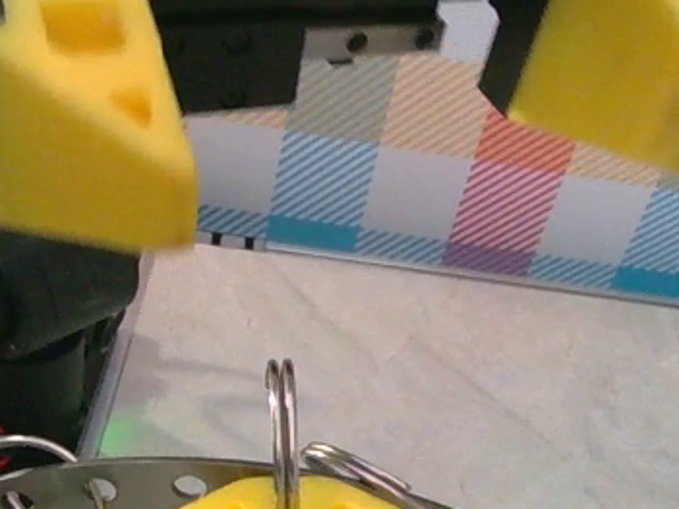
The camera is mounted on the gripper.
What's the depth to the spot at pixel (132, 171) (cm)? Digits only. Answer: 9.3
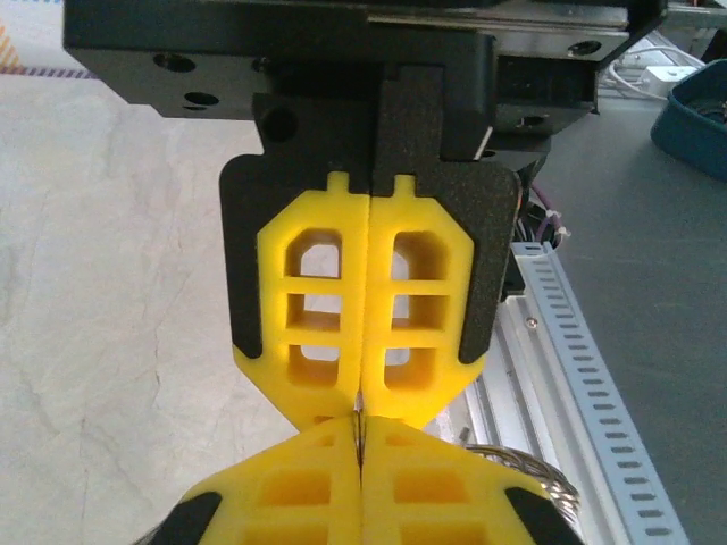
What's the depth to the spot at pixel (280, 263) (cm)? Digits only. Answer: 8.0
